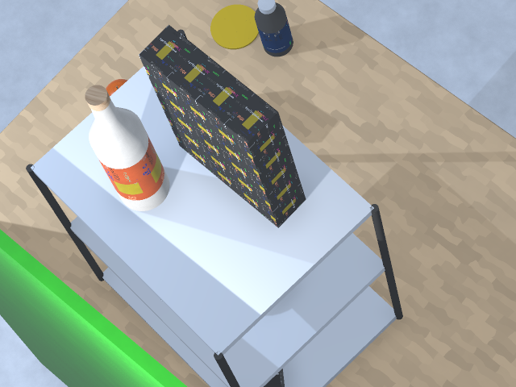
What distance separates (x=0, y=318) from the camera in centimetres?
396.9

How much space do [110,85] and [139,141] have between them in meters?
0.745

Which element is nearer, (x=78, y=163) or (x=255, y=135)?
(x=255, y=135)

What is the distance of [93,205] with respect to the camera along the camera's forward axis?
8.416ft

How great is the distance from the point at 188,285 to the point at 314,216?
0.670 feet

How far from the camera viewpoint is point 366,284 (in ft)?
8.836

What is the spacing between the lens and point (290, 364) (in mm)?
2897

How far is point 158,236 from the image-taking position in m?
2.530

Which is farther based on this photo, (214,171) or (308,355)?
(308,355)

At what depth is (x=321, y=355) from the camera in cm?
289.5

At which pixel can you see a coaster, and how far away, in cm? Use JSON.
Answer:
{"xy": [234, 27], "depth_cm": 317.8}

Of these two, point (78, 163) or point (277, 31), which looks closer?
point (78, 163)

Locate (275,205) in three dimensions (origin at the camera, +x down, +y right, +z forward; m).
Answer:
(0.016, 0.024, 2.444)

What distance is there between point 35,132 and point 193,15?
357 mm

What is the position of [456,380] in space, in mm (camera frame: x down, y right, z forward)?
(303, 323, 2858)

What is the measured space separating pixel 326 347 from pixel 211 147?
595mm

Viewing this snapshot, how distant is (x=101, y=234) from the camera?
2.545m

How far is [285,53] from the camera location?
123.68 inches
